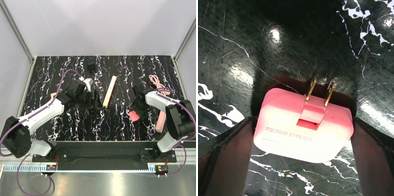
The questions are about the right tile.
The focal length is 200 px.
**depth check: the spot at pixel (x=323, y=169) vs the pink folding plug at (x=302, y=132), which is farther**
spot at pixel (x=323, y=169)

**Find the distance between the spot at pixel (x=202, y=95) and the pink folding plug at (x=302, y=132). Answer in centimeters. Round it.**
8

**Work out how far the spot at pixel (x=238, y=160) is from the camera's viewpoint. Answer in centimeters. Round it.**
11

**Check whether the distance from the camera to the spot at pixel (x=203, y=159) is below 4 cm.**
No

